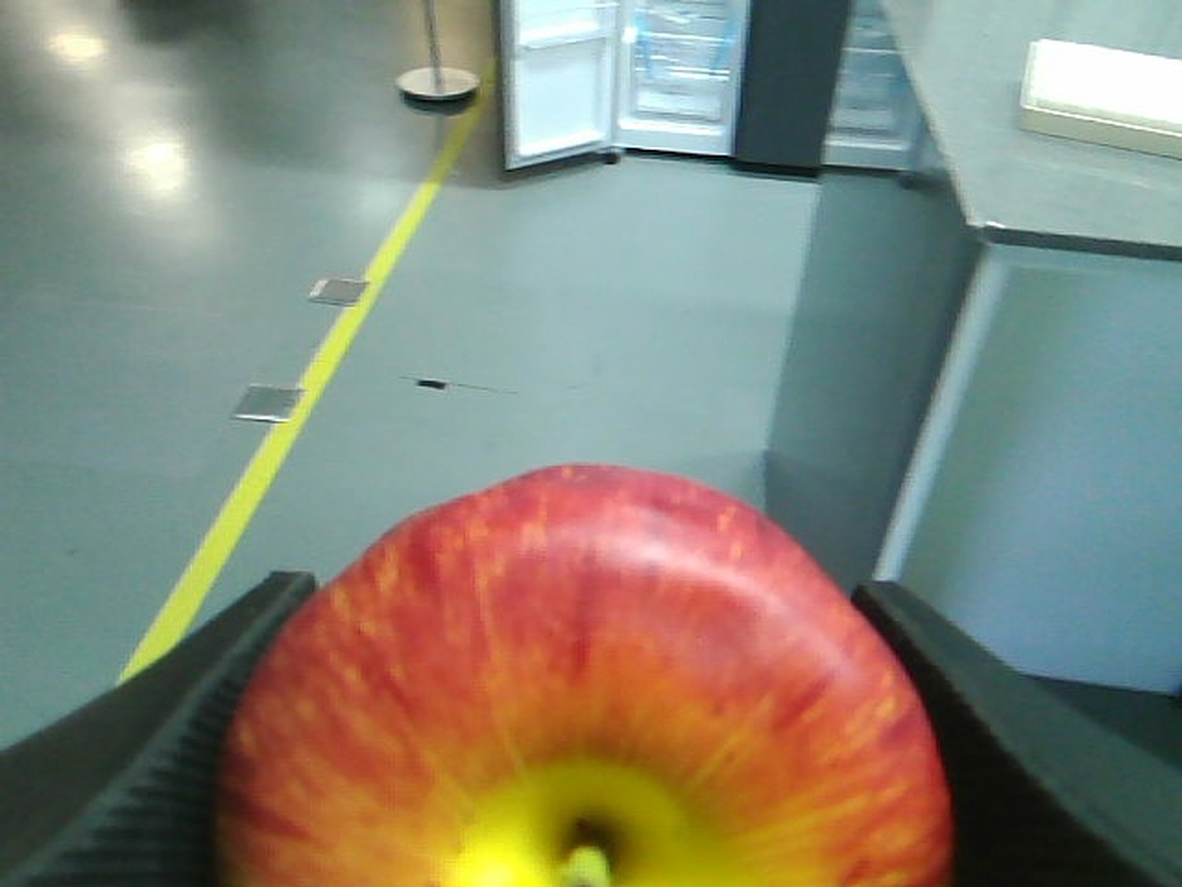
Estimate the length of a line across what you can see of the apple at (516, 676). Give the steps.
Real size: about 6.4 cm
Opposite edges: (253, 676), (905, 676)
Size in pixels = 905 - 253 = 652 px
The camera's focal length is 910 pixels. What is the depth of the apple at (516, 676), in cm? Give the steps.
Depth = focal length * real size / size in pixels = 910 * 6.4 / 652 = 8.9 cm
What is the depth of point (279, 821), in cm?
8.2
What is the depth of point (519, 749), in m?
0.082
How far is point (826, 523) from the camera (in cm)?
117.1
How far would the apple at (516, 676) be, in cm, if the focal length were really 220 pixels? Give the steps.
Depth = focal length * real size / size in pixels = 220 * 6.4 / 652 = 2.2 cm
